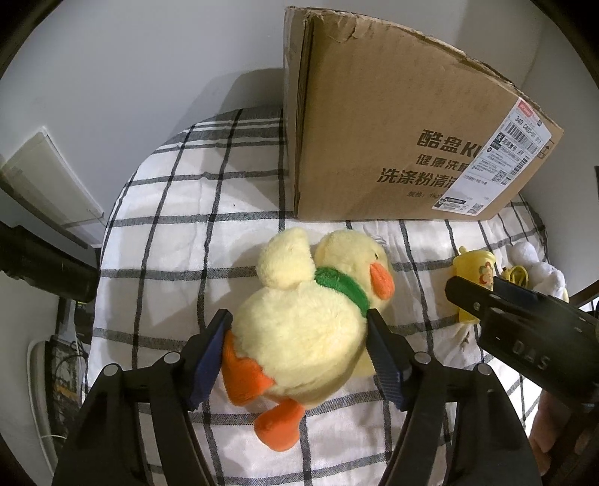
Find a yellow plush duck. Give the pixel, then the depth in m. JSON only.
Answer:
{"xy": [348, 258], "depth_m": 0.116}

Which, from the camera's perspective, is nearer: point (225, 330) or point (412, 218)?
point (225, 330)

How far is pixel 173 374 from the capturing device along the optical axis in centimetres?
6.5

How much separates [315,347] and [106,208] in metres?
0.546

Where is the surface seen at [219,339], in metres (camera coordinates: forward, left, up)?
(0.092, 0.035, -0.036)

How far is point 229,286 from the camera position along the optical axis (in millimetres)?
148

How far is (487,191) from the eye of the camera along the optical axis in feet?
0.475

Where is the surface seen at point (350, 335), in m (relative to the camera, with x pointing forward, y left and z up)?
(0.094, -0.021, -0.034)

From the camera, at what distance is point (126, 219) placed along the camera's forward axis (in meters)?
0.162

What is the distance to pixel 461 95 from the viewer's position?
0.229 ft

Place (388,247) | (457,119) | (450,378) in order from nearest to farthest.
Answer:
1. (450,378)
2. (457,119)
3. (388,247)

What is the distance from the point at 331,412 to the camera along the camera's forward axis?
117mm

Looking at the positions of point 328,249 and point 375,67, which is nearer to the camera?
point 375,67

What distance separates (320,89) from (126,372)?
14.2 cm

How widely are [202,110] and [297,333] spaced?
12.95 inches

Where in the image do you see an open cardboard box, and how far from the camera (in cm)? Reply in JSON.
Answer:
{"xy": [374, 131], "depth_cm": 10.1}

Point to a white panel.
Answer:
[49, 187]

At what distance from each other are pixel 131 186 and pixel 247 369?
21.4cm

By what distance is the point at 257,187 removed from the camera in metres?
0.189

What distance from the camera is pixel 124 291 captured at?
0.135 m
